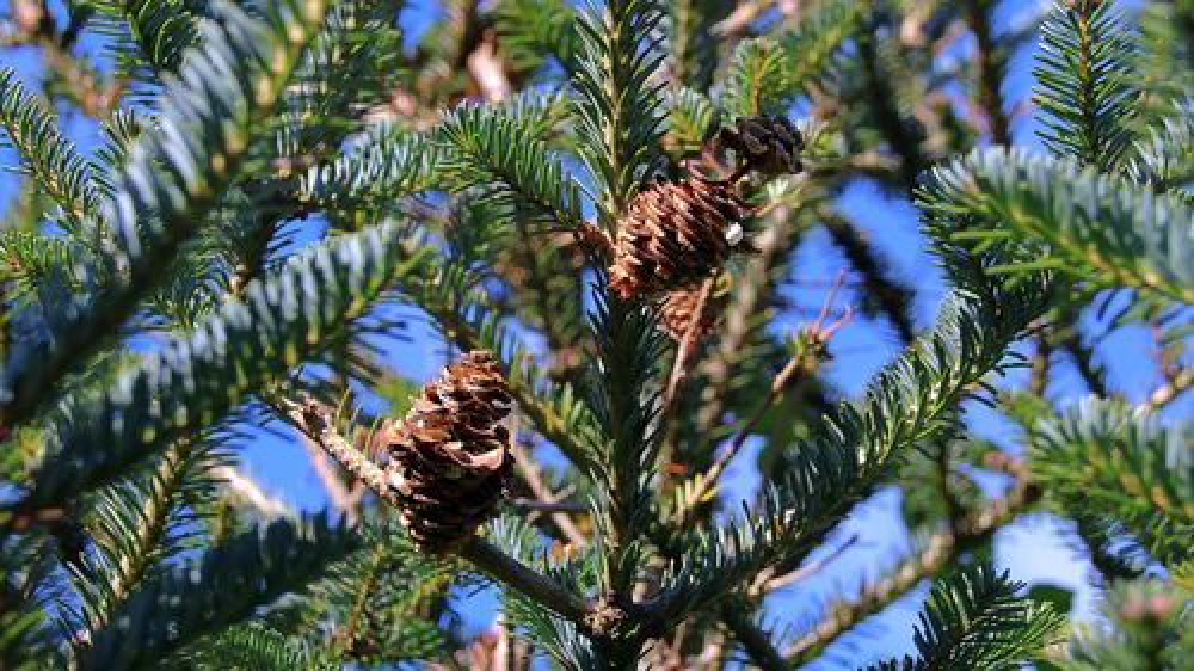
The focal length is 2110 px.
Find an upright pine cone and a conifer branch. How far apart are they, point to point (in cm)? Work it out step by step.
Upright pine cone: at (452, 452), depth ≈ 59.7 cm
Conifer branch: at (380, 488), depth ≈ 60.8 cm
Gap across the image ≈ 2.4 cm
Depth gap = 60.8 - 59.7 = 1.1 cm
Straight-line distance = √(gap across the image² + depth gap²) = √(2.4² + 1.1²) = 2.6 cm
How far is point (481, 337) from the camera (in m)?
0.847
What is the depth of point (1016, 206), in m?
0.522
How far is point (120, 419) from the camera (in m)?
0.498
